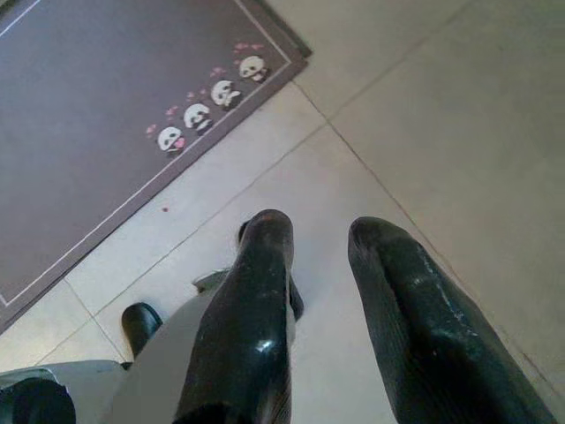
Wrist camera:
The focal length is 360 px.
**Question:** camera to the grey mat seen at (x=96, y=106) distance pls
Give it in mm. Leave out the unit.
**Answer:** 651

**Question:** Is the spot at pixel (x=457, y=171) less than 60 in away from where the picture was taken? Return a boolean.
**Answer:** true

